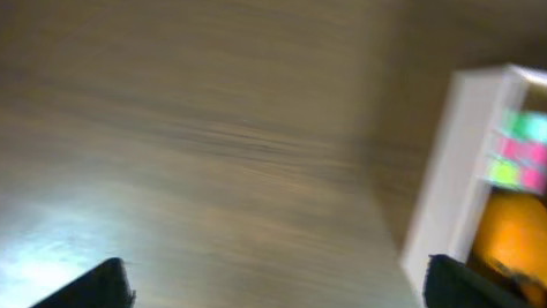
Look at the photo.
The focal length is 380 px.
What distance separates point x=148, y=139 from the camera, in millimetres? 378 mm
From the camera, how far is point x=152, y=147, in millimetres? 379 mm
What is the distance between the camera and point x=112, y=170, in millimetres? 389 mm
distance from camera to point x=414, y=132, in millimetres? 342 mm
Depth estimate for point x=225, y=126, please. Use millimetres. 365 mm
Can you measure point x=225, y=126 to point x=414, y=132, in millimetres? 178 mm
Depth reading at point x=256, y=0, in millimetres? 342 mm
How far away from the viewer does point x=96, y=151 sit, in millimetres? 388 mm
